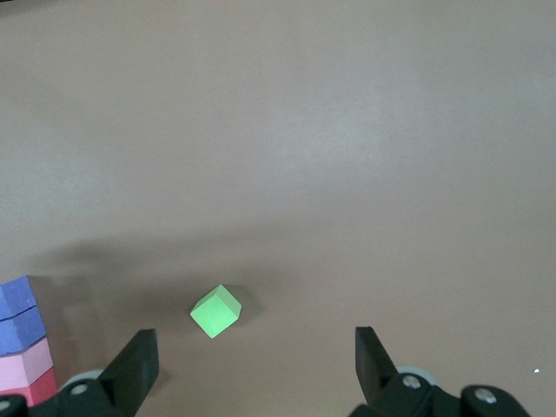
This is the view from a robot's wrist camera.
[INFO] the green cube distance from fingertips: 0.441 m
